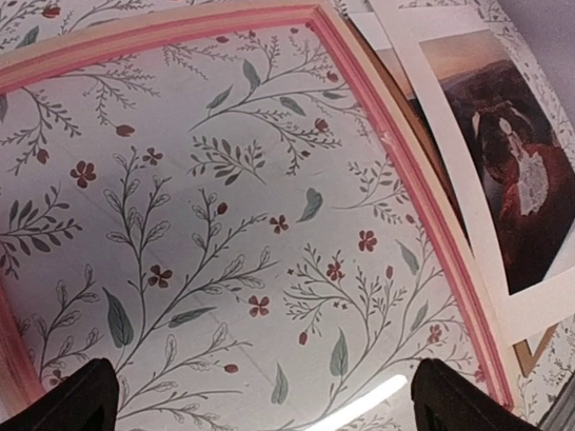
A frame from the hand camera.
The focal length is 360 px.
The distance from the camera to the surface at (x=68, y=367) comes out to 16cm.
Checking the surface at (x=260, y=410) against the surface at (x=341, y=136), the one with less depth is the surface at (x=260, y=410).
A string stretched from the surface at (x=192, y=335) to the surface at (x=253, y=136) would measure 14cm.
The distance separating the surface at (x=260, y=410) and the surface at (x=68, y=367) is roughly 12cm.
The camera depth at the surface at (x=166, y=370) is 18cm.
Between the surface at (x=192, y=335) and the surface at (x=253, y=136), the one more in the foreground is the surface at (x=192, y=335).
